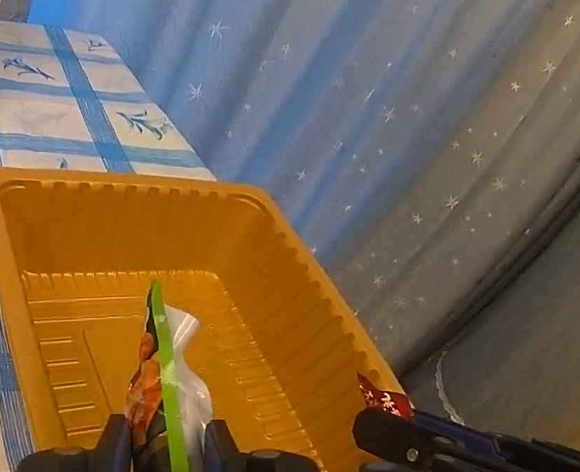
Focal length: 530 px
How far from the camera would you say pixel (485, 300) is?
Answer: 121 cm
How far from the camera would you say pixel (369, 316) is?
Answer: 130 cm
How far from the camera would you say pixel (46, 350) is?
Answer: 27 cm
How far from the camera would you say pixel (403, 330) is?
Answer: 130 cm
